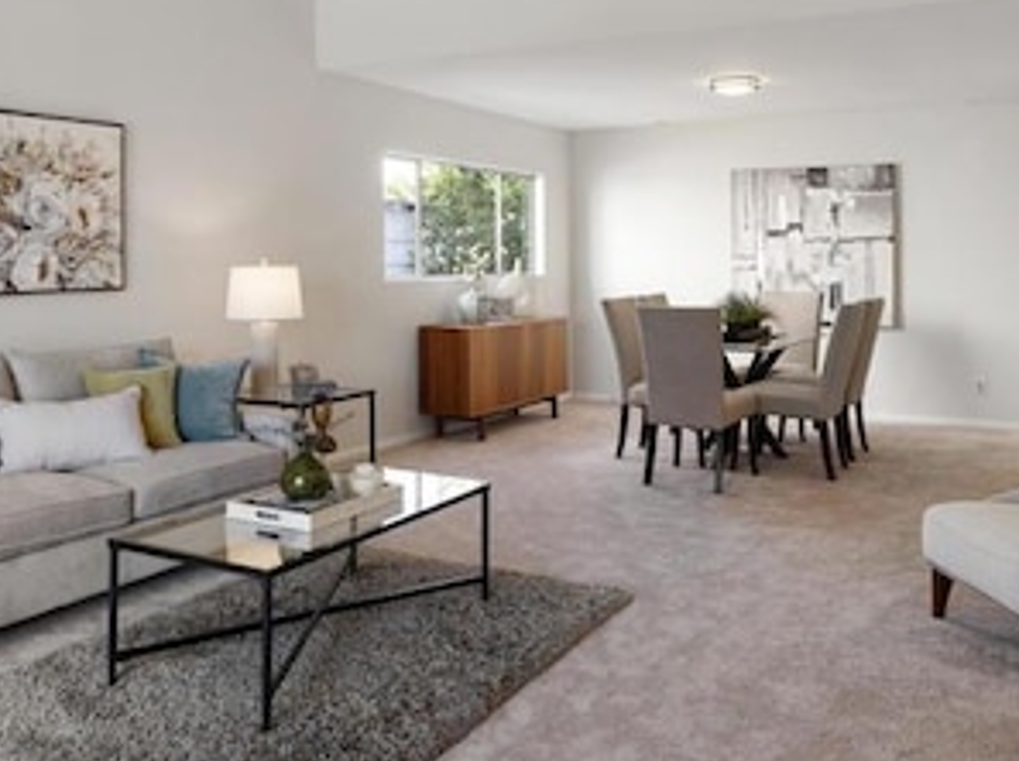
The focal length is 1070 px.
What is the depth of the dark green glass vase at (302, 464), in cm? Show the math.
Opposite edges: (306, 434), (306, 502)
Real size ≈ 20.6 cm
Apparent size = 502 − 434 = 68 px
Distance = focal length × real size / apparent size = 1070 × 20.6 / 68 = 324.1 cm
